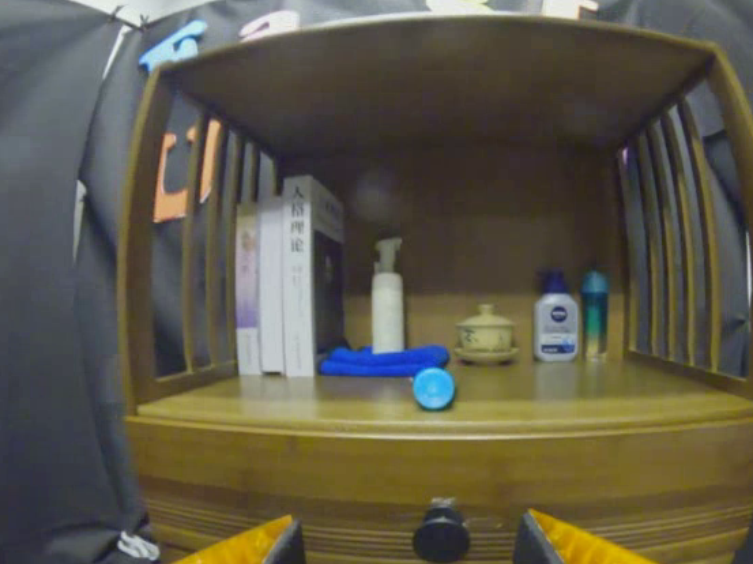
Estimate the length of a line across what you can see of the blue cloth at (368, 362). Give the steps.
True span ≈ 14.7 cm
Opposite edges: (323, 363), (447, 361)
Apparent span = sqrt((447 - 323)^2 + (363 - 361)^2) = 124 px
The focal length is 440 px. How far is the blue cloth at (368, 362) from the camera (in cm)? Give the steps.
Distance from the camera = focal length * true span / apparent span = 440 * 14.7 / 124 = 52.2 cm
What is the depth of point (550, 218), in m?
0.602
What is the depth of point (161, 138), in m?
0.326
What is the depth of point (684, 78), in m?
0.301
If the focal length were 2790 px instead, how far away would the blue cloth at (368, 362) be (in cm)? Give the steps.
Distance from the camera = focal length * true span / apparent span = 2790 * 14.7 / 124 = 330.8 cm
